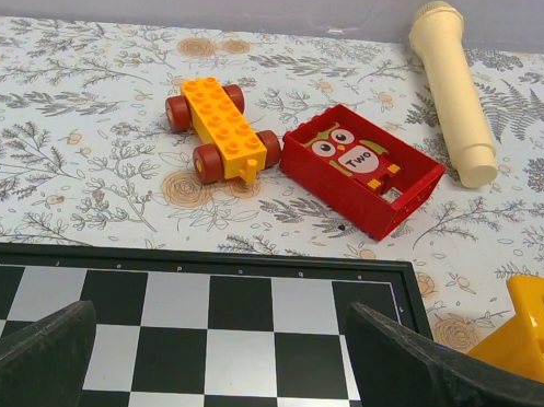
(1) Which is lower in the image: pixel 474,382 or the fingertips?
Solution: pixel 474,382
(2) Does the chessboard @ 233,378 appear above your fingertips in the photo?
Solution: no
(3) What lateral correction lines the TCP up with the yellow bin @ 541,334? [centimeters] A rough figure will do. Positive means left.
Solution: -13
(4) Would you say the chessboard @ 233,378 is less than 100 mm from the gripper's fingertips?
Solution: yes
